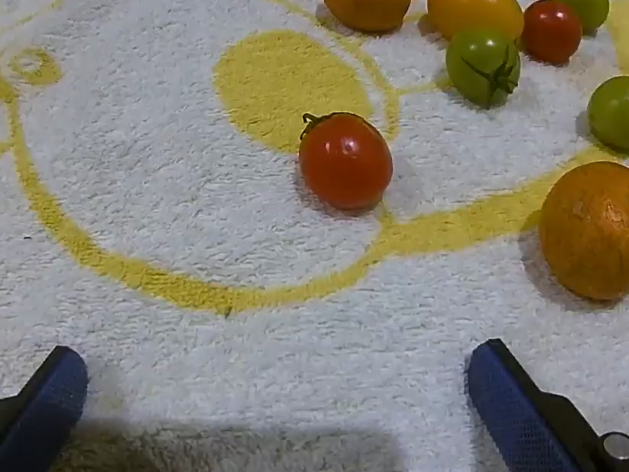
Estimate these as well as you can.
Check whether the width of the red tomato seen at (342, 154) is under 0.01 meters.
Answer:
No
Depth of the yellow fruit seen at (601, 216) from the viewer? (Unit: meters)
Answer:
Approx. 0.098 meters
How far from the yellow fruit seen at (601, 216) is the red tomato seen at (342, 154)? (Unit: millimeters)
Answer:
Approx. 72 millimeters
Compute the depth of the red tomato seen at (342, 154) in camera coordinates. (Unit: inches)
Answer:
Approx. 4.9 inches
